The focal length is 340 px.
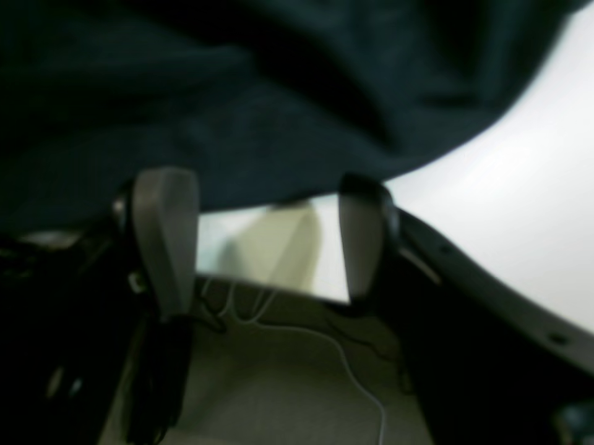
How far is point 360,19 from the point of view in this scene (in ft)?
0.43

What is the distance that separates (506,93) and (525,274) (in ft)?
0.23

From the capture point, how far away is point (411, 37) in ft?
0.45

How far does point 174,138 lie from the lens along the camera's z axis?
127mm

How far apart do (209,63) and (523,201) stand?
129 millimetres

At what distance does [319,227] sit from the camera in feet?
0.41

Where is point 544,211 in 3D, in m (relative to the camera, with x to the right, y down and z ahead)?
(0.093, -0.004, 0.137)

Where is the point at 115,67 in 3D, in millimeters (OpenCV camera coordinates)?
(-67, -57, 119)

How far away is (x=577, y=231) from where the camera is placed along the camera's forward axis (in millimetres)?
138

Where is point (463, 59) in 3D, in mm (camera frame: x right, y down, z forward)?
(63, -63, 136)

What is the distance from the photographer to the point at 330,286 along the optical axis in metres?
0.12

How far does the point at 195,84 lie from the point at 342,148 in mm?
60

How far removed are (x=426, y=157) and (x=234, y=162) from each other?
7.2 cm

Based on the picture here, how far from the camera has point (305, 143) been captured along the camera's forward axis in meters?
0.13

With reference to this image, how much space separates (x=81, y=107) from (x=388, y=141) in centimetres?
11.8

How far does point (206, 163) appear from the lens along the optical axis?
4.94 inches

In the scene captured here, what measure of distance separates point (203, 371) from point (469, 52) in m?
0.15

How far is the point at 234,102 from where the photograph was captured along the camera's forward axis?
12.9 cm
